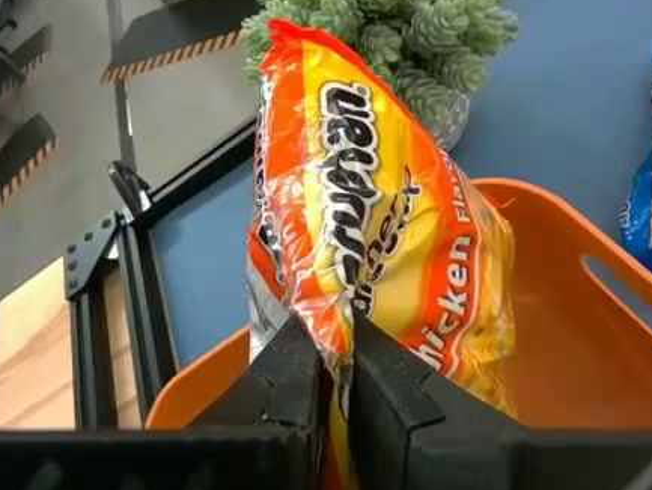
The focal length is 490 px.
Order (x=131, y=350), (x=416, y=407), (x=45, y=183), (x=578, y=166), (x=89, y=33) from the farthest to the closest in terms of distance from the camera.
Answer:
1. (x=89, y=33)
2. (x=45, y=183)
3. (x=131, y=350)
4. (x=578, y=166)
5. (x=416, y=407)

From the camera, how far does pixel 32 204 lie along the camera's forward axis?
7.356 ft

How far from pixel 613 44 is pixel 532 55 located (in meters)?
0.043

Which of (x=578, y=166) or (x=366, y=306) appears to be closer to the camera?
(x=366, y=306)

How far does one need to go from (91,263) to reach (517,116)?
0.331m

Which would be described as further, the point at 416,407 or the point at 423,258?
the point at 423,258

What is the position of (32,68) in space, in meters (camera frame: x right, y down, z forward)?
(-1.979, -1.189, 3.092)

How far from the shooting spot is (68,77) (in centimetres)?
275.2

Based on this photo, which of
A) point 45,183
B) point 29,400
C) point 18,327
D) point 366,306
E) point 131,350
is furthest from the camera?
point 45,183

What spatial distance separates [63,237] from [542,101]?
2.103 m

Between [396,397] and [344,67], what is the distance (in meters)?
0.087

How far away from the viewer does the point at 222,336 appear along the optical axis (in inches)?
12.66

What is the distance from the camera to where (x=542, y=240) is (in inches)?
8.14

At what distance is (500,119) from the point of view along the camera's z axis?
0.310 m

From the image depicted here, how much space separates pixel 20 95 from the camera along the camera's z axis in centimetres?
296.2

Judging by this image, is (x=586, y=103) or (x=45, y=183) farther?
(x=45, y=183)

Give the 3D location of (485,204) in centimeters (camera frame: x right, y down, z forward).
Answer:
(4.6, -1.2, 14.6)

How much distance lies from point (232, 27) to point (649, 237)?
227.6 centimetres

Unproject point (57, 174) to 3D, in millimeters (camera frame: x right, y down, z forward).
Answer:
(-1315, -347, 2272)

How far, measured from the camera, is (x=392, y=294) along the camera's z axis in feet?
0.373

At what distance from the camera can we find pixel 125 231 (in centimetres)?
39.3

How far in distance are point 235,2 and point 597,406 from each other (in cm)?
247.5

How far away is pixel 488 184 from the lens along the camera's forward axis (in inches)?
7.82
